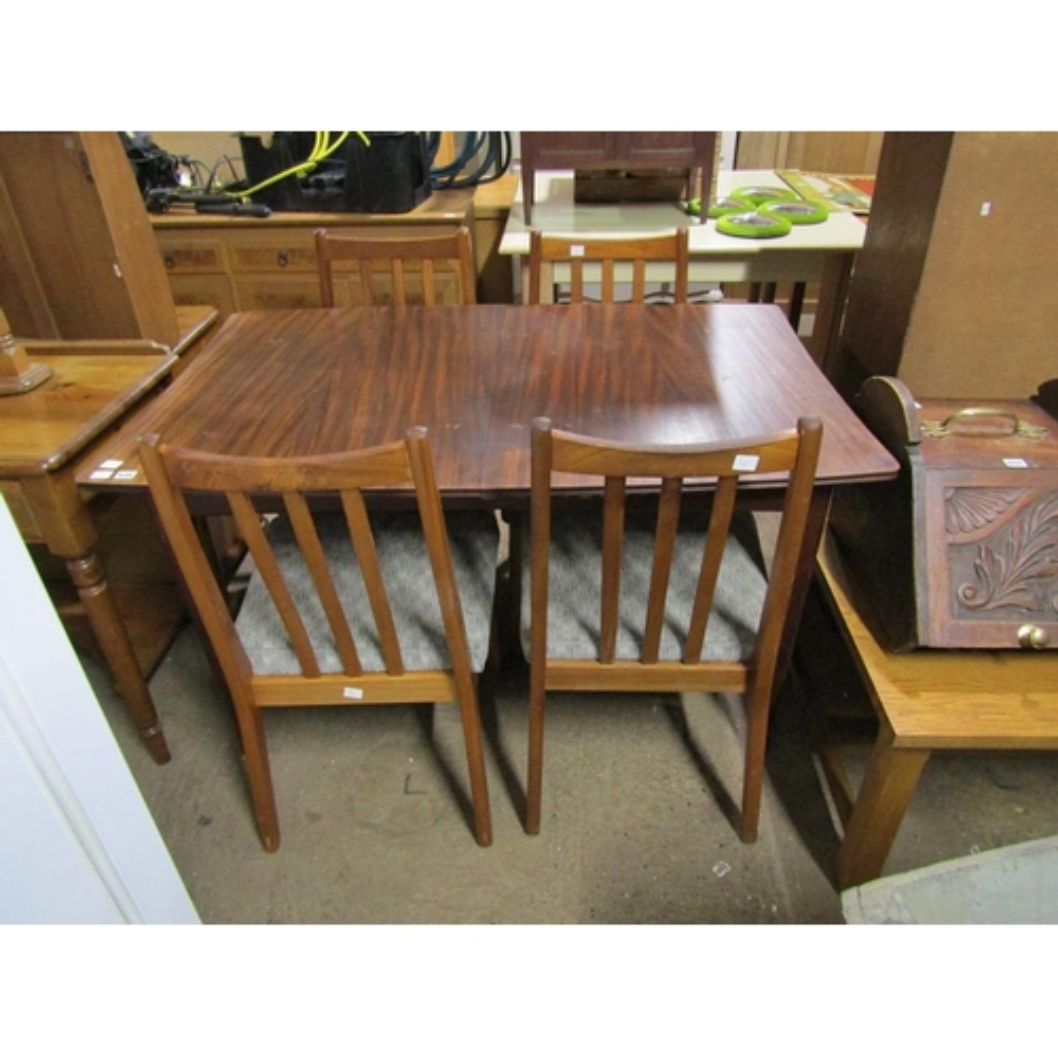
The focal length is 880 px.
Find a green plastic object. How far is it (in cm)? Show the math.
Pixel: (754, 225)
Edge pixels: (718, 223), (792, 227)
Span in pixels = sqrt((792 - 718)^2 + (227 - 223)^2) = 74 px
Physical span ≈ 21.5 cm
Depth = focal length * physical span / span in pixels = 880 * 21.5 / 74 = 255.7 cm
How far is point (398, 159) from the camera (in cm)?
278.4
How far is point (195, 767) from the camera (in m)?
1.827
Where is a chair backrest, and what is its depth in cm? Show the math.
Pixel: (309, 546)
Edge pixels: (149, 483), (462, 614)
Span in pixels = sqrt((462 - 149)^2 + (614 - 483)^2) = 339 px
Physical span ≈ 51.5 cm
Depth = focal length * physical span / span in pixels = 880 * 51.5 / 339 = 133.7 cm
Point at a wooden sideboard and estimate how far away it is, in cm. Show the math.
Pixel: (280, 252)
Edge pixels: (166, 269), (470, 223)
Span in pixels = sqrt((470 - 166)^2 + (269 - 223)^2) = 307 px
Physical span ≈ 103.2 cm
Depth = focal length * physical span / span in pixels = 880 * 103.2 / 307 = 295.8 cm
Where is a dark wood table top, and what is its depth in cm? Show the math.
Pixel: (498, 388)
Edge pixels: (79, 477), (822, 381)
Span in pixels = sqrt((822 - 79)^2 + (477 - 381)^2) = 749 px
Physical span ≈ 141.5 cm
Depth = focal length * physical span / span in pixels = 880 * 141.5 / 749 = 166.2 cm
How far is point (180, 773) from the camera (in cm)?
181.8
